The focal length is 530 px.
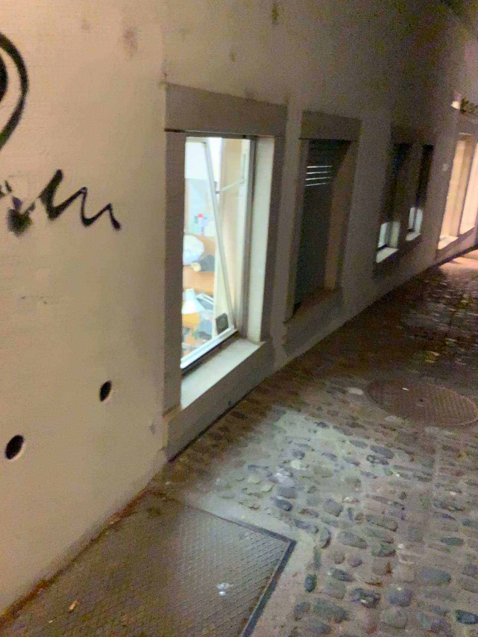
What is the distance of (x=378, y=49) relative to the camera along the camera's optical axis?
4.35 metres

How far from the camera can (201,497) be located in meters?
2.16

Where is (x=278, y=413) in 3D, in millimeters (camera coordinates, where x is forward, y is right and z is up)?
(2990, 229, -571)

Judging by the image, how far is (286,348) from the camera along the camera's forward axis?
3693 mm

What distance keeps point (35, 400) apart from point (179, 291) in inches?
33.9

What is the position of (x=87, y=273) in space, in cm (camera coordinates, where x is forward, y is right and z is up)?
(167, -47, 12)

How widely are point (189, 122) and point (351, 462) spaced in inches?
67.4

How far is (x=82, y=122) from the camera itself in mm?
1518

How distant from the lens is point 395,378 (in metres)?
3.73

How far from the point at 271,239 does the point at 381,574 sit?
1.93 meters

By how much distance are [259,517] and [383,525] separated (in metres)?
0.50

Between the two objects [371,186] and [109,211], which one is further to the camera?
[371,186]

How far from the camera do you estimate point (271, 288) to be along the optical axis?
331 centimetres

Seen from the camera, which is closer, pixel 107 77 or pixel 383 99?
pixel 107 77

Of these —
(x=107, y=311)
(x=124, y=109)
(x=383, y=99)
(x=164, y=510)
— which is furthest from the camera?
(x=383, y=99)

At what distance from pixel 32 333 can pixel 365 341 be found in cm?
336

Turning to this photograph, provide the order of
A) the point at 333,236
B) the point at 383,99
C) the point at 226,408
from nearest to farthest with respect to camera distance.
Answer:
the point at 226,408
the point at 333,236
the point at 383,99

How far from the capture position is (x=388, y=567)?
188 cm

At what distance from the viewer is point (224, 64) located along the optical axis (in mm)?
2234

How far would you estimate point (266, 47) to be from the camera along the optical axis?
2.59m

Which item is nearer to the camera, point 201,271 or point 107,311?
point 107,311

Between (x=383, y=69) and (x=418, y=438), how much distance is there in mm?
3251

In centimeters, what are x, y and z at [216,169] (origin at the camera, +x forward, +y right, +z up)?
(294, -12, 79)
